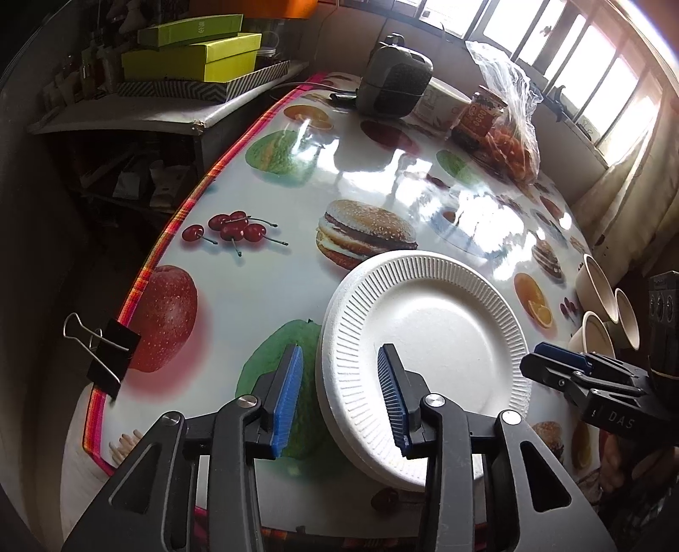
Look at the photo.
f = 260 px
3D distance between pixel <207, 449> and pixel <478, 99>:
22in
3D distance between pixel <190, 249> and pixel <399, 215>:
8in
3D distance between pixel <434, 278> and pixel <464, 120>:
15in
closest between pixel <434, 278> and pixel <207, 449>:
pixel <207, 449>
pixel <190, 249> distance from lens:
7in
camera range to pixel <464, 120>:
15in
